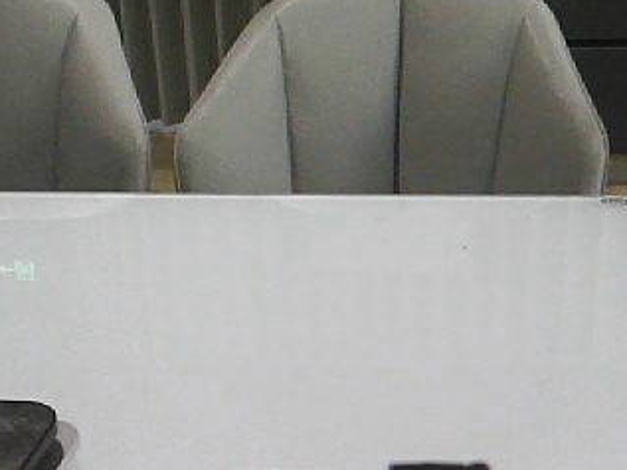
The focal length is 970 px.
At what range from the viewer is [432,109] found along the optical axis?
1153mm

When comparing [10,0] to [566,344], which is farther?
[10,0]

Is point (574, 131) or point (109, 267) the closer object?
point (109, 267)

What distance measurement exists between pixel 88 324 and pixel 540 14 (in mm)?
694

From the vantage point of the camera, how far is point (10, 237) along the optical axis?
809 millimetres

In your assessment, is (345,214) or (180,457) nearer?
(180,457)

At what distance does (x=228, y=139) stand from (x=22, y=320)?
512mm

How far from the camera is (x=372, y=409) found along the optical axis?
527 mm

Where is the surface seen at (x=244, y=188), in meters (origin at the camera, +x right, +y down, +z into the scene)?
(-0.080, -0.054, 1.136)

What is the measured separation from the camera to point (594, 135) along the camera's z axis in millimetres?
1012

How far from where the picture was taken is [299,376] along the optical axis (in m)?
0.567

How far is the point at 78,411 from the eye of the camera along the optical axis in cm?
53.5

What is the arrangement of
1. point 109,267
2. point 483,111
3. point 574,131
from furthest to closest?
1. point 483,111
2. point 574,131
3. point 109,267

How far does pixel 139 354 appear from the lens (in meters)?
0.598

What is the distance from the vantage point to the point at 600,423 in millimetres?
506

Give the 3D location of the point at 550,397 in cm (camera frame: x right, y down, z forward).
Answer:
(13.1, 9.0, 53.2)

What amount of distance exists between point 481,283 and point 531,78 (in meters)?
0.454

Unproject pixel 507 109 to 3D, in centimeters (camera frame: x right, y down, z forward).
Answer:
(21.9, -14.2, 110.2)

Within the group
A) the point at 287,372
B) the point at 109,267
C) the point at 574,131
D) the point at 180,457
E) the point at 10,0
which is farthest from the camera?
the point at 10,0

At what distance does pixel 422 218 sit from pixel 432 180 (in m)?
0.342

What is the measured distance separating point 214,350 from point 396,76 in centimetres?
65.6

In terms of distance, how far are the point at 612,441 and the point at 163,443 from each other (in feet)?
0.753

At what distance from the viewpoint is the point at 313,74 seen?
3.834 feet
